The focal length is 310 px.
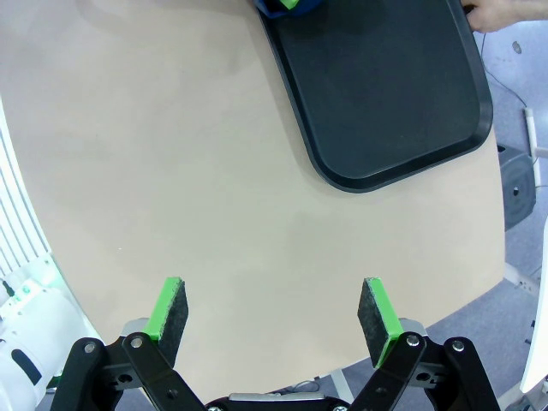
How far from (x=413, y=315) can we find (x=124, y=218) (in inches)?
15.69

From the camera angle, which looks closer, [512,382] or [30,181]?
[30,181]

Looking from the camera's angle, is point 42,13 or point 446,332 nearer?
point 42,13

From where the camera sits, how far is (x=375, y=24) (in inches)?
11.52

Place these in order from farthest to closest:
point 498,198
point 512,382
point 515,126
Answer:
point 512,382 → point 515,126 → point 498,198

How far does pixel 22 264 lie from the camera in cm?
43.8

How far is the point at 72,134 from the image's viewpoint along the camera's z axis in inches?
11.23

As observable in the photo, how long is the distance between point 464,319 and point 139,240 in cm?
181.5

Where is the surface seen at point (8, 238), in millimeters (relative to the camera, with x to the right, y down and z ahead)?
(-505, 49, 427)

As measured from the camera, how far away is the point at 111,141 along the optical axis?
0.966ft

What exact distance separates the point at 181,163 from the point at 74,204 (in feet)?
0.453

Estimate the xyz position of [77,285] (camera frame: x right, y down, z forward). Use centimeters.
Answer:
(-24.8, 9.2, 32.7)

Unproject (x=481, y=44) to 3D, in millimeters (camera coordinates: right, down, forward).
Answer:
(1053, -854, 1157)

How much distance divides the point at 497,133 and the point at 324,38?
1.486 m

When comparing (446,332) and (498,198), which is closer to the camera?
(498,198)

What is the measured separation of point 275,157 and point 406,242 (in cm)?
19.5

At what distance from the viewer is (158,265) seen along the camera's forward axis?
0.334m

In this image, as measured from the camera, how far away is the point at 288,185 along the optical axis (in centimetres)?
33.0

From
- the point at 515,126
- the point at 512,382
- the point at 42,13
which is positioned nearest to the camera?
the point at 42,13

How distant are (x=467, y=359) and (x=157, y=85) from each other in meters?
0.331

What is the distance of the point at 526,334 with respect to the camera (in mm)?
1676

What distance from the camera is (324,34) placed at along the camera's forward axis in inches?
11.44

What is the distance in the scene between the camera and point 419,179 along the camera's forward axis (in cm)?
34.7
